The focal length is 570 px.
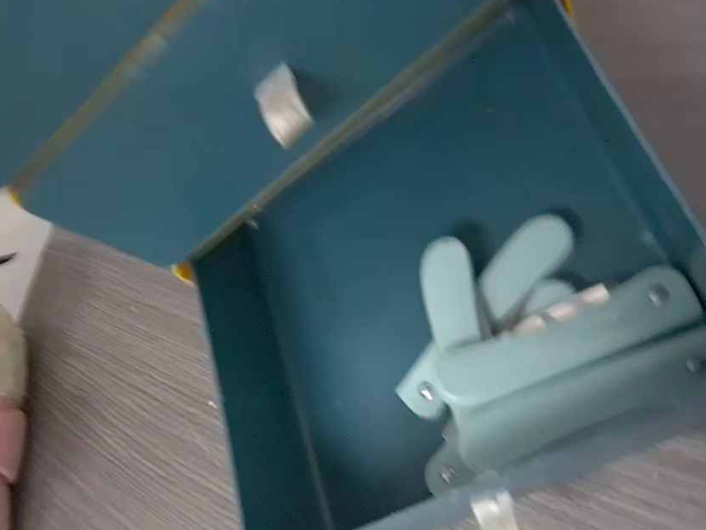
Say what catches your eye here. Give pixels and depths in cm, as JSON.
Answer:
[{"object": "open drawer", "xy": [358, 320], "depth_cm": 28.1}]

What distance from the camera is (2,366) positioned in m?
0.396

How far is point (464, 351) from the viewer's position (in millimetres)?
221

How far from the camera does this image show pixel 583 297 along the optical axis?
216 mm

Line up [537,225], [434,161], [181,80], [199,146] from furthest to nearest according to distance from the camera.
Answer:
[434,161] → [537,225] → [199,146] → [181,80]

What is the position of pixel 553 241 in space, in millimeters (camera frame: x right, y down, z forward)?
(82, -8, 233)

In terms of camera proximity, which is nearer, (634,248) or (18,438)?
(634,248)

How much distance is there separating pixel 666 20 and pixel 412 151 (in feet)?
0.391

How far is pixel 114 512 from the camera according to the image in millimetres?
349

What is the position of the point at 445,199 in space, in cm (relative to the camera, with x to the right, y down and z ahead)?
(4.4, -2.7, 27.5)

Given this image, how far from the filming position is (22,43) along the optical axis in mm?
160

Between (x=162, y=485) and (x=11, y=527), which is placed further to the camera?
(x=11, y=527)

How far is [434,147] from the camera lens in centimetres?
28.6

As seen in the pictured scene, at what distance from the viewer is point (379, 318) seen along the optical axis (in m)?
0.275

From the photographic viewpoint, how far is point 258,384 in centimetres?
26.3

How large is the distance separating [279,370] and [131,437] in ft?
0.468

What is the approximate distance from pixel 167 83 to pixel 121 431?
0.849ft

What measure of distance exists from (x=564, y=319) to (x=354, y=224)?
4.92 inches
